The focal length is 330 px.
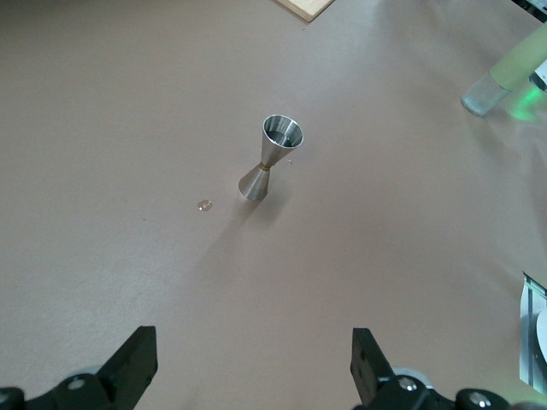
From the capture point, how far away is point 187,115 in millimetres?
477

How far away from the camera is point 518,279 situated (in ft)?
1.819

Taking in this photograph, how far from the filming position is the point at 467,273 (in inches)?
20.48

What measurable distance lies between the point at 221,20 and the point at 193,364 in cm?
59.7

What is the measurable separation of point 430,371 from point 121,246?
0.397 meters

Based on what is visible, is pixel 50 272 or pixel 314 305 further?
pixel 314 305

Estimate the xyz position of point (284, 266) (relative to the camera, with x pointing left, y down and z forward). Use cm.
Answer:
(-0.9, 7.2, 41.0)

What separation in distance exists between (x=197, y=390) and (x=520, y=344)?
0.470m

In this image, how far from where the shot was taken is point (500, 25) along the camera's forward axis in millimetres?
1267

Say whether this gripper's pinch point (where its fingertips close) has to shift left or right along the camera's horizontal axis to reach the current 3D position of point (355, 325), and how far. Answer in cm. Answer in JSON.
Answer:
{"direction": "right", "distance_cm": 10.8}

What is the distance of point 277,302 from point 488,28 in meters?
1.355

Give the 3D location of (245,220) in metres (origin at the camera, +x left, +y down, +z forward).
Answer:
(0.040, 0.015, 0.423)

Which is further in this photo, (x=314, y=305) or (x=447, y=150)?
(x=447, y=150)

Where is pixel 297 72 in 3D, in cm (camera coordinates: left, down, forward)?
(-3.9, -26.0, 62.8)

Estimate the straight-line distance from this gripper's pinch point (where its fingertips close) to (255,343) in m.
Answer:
0.205

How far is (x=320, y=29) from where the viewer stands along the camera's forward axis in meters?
0.745

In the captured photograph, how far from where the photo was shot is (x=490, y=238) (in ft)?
1.913

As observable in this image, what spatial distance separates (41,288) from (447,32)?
3.998 feet

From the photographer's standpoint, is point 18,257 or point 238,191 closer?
point 18,257

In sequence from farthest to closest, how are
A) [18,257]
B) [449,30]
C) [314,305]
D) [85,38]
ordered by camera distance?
1. [449,30]
2. [85,38]
3. [314,305]
4. [18,257]

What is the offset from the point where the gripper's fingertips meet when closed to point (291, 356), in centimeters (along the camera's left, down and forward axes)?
(-2.6, 9.8, 19.4)

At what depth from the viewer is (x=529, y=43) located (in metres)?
0.683

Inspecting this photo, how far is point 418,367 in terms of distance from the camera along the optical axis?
406mm

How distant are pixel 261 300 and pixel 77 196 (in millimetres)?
236

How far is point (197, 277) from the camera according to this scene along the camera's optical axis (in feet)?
1.198

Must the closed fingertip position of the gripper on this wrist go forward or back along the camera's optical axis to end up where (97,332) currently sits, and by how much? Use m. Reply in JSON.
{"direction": "forward", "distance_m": 0.141}

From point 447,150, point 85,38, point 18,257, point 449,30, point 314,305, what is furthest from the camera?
point 449,30
